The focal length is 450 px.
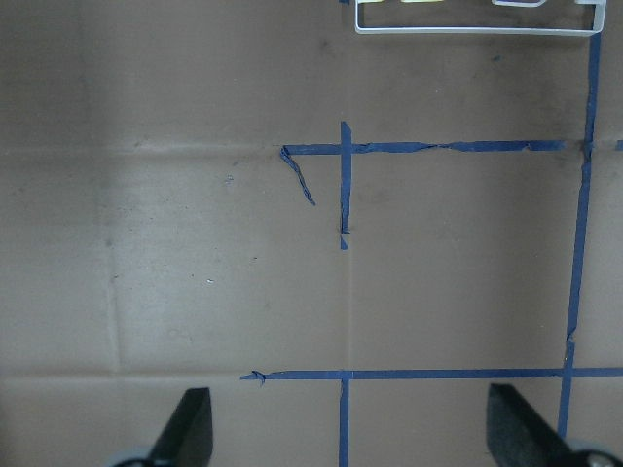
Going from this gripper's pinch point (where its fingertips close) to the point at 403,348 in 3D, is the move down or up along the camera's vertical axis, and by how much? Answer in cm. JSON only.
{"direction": "down", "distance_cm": 6.5}

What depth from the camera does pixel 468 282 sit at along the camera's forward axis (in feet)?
1.54

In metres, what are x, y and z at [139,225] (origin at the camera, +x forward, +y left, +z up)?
(0.463, 0.178, 0.009)

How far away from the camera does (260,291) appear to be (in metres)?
0.47

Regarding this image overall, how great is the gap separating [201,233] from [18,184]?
192 millimetres

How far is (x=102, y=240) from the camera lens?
46.6cm

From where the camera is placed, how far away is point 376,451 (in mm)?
504

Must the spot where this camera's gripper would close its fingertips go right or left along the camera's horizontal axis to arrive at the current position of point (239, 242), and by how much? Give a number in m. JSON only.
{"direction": "left", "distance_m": 0.087}

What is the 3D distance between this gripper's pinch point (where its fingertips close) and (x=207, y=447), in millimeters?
49

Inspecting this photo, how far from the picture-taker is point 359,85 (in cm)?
43.7

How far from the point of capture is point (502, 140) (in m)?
0.44

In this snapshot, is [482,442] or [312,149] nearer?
[312,149]

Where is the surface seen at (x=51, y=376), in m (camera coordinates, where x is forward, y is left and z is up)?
(0.493, 0.287, -0.156)

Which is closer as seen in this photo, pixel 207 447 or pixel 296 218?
pixel 207 447

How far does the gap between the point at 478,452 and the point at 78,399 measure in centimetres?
44.7

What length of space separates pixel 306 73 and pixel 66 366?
1.314 ft

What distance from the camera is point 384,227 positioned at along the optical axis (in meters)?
0.46

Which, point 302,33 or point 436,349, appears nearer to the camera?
point 302,33

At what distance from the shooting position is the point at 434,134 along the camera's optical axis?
1.457ft

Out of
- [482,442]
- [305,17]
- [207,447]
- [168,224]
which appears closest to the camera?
[207,447]

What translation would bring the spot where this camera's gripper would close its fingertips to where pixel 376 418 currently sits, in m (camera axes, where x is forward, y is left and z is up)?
(0.337, -0.057, -0.146)

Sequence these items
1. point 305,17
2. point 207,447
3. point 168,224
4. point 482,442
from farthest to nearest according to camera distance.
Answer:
1. point 482,442
2. point 168,224
3. point 305,17
4. point 207,447

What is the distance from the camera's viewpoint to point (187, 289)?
0.47 m

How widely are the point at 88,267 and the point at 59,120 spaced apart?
15.0 cm

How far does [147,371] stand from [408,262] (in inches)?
11.94

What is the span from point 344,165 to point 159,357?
0.931 feet

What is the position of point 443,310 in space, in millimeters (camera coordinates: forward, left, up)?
(475, -136, -81)
